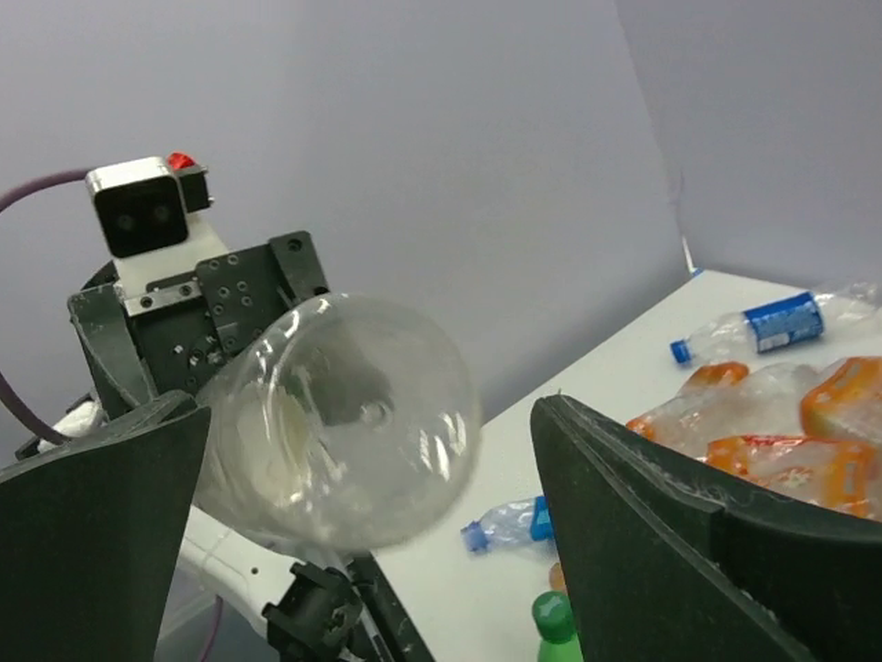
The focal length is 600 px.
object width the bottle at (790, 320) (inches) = 2
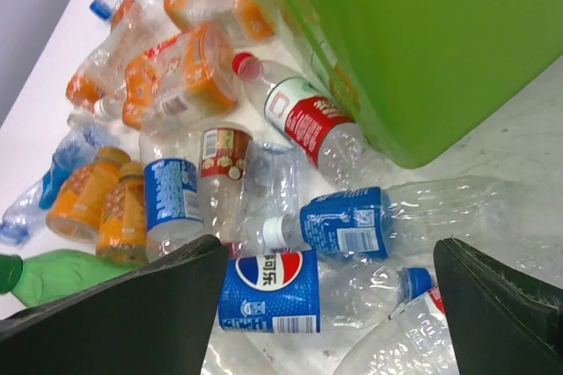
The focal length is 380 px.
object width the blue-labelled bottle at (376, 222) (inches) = 2
